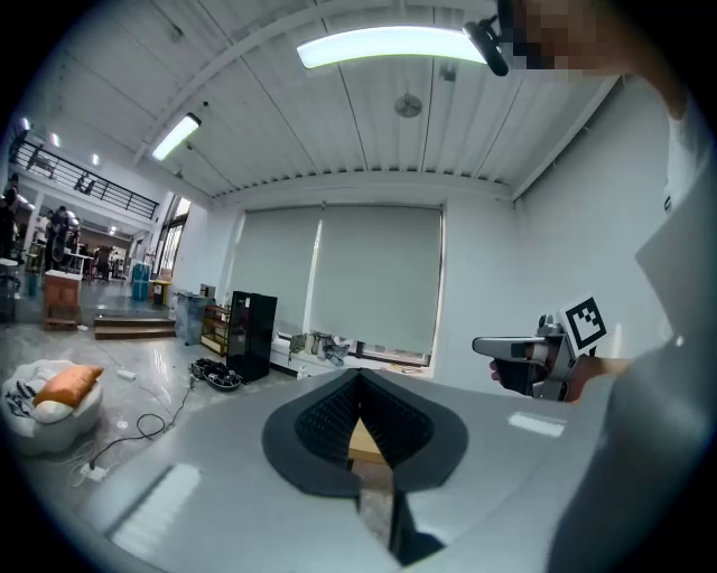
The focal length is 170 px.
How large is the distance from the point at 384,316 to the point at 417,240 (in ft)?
3.610

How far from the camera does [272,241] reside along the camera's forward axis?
2707mm

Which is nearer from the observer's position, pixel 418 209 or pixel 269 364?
pixel 269 364

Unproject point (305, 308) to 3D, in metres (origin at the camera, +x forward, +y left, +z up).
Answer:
(2.420, 0.765, -0.346)

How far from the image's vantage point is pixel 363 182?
211.4cm

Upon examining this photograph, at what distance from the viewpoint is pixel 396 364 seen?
81.36 inches

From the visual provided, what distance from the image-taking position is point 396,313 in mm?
2087

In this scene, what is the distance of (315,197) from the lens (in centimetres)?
246.9

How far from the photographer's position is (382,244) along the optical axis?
2.245 meters

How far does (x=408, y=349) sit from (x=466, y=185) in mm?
2286

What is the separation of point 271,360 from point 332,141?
302.8 centimetres

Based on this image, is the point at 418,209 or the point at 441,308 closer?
the point at 441,308

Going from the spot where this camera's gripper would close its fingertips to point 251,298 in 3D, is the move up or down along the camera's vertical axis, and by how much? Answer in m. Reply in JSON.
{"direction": "down", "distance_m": 0.095}

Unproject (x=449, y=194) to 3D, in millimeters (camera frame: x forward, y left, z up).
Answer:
(1935, -1241, 1221)

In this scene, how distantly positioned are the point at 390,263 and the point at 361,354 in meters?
1.283

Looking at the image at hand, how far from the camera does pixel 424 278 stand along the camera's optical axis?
2.062m

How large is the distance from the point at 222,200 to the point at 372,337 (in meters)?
4.033

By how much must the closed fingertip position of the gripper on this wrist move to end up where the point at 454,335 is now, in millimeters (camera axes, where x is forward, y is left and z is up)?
(1612, -1096, -519)

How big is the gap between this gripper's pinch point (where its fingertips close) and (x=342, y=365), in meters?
2.038

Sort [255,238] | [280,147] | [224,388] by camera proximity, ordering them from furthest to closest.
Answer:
[255,238] → [280,147] → [224,388]

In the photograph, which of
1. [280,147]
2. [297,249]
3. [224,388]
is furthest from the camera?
[297,249]

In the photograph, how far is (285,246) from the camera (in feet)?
8.623

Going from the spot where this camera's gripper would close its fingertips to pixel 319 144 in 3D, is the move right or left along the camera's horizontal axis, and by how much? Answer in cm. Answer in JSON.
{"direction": "left", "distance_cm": 46.7}

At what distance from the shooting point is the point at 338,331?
7.382ft

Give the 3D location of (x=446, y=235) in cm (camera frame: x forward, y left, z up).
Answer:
(192.0, -111.5, 62.0)

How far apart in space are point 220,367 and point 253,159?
9.337 ft

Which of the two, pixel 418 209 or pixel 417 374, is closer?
pixel 417 374
